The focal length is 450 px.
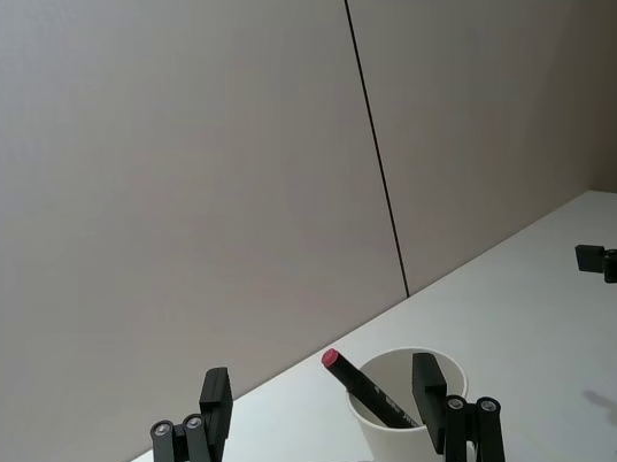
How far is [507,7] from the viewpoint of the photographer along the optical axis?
24.20 inches

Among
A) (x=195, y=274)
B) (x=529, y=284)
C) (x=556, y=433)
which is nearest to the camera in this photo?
(x=556, y=433)

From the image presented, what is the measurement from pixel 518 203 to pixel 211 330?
511mm

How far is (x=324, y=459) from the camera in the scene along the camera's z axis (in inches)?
16.88

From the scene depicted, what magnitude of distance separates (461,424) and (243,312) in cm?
38.9

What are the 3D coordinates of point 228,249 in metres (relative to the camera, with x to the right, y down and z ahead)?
(-0.088, 0.021, 0.494)

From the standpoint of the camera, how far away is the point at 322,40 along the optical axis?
495 millimetres

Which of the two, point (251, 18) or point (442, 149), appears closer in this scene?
point (251, 18)

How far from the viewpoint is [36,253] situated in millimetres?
404

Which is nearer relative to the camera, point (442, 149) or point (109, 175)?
point (109, 175)

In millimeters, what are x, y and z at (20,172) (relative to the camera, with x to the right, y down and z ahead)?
(-251, -50, 385)

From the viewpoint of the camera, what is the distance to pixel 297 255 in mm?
538

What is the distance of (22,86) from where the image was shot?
372 millimetres

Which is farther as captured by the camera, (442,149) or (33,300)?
(442,149)

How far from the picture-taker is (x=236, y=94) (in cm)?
46.2

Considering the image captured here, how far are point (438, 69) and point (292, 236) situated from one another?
0.945 feet

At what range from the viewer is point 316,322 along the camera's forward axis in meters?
0.570

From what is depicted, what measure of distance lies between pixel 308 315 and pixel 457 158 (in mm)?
300

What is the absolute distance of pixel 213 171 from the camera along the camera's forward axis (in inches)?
18.41

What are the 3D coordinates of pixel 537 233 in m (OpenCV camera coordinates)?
(0.357, 0.004, 0.710)

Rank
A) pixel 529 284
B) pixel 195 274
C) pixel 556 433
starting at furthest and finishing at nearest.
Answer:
pixel 529 284 → pixel 195 274 → pixel 556 433

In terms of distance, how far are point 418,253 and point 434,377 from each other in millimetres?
474

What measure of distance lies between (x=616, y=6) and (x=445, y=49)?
15.04 inches
